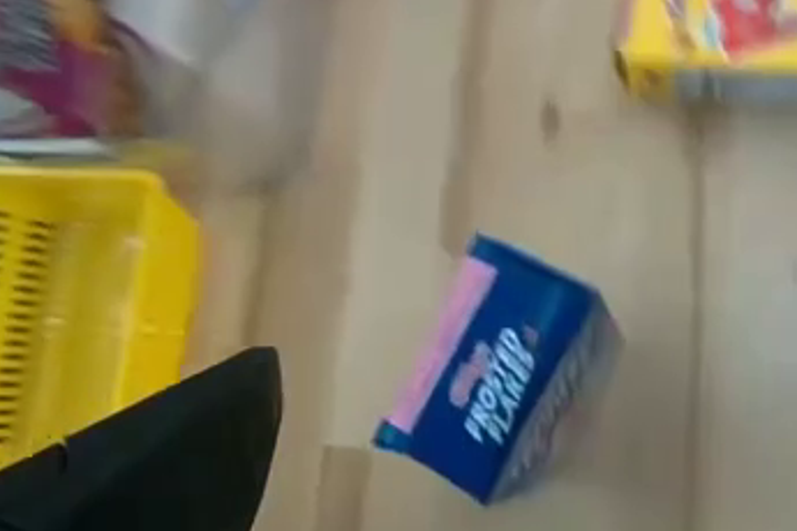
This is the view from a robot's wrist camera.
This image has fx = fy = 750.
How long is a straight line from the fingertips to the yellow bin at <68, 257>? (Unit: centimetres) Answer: Around 37 centimetres, I'd say.
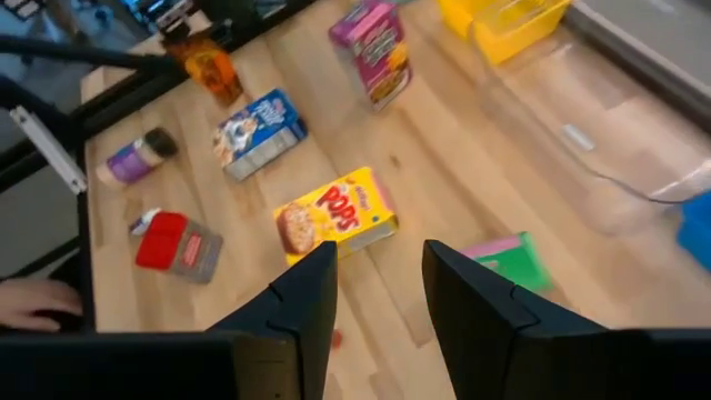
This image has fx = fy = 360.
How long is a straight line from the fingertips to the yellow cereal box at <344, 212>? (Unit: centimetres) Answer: Around 29 centimetres, I'd say.
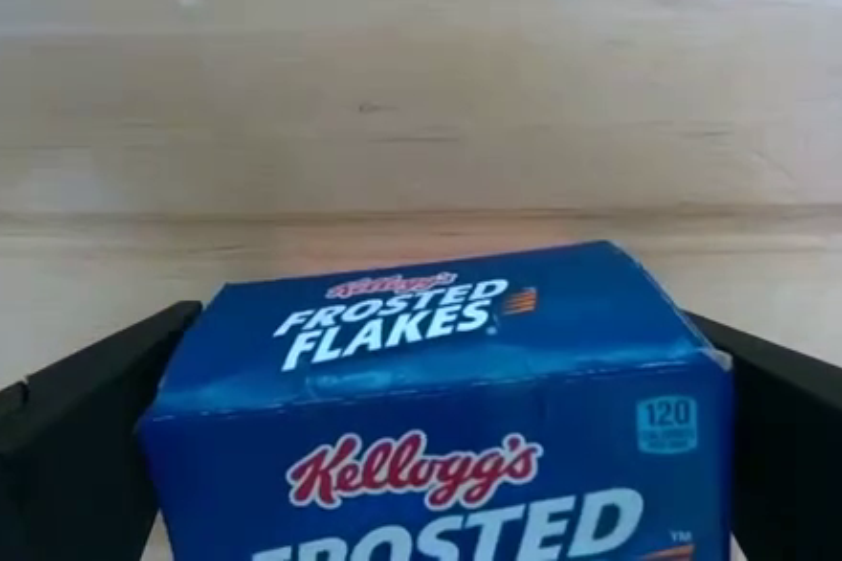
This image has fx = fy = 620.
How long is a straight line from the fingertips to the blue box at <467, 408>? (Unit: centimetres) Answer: Around 4 centimetres, I'd say.
